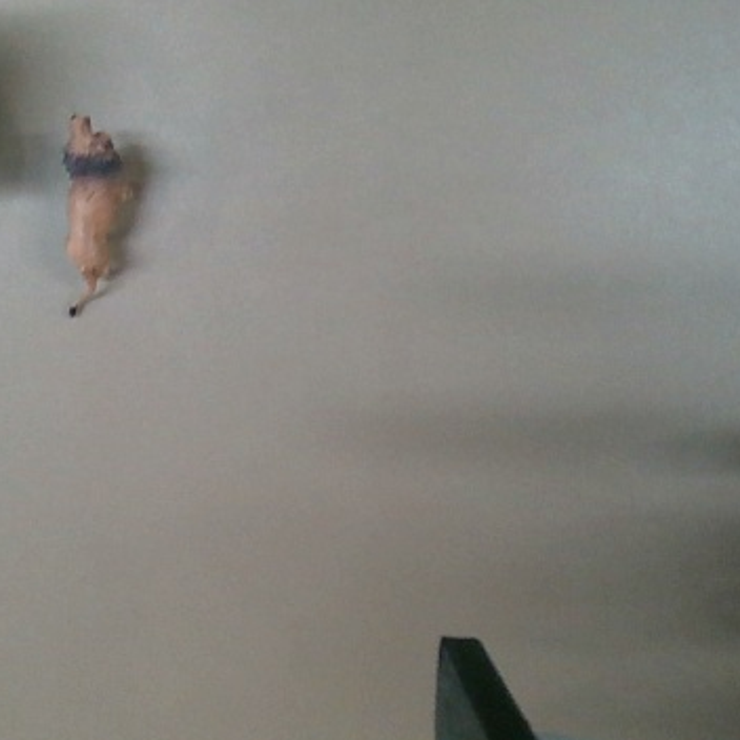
Give the end-effector-frame move to the small brown lion statue seen at (93, 211), all three parts. Measure in centimetres. No need to be exact. Answer in a sentence.
In gripper coordinates, the offset from the fingertips to the small brown lion statue seen at (93, 211) is 9 centimeters left, 13 centimeters up and 35 centimeters forward.
